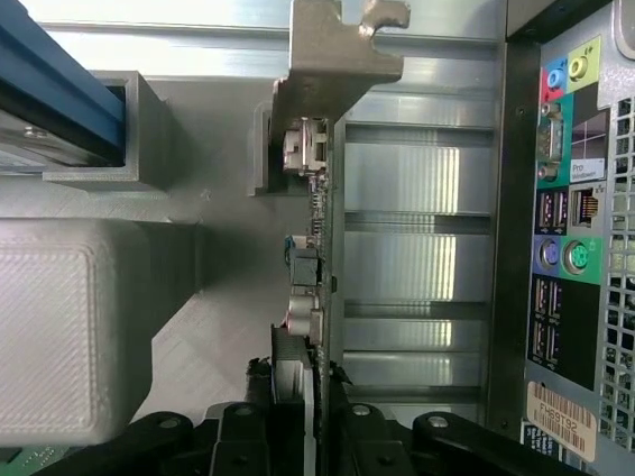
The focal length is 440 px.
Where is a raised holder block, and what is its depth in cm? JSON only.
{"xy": [19, 328], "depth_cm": 5.2}
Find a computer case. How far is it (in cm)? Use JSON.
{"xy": [562, 193], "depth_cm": 16.8}
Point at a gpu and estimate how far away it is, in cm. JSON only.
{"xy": [320, 250], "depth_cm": 13.2}
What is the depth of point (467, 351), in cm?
20.4
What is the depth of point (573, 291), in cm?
16.1
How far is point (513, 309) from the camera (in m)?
0.187
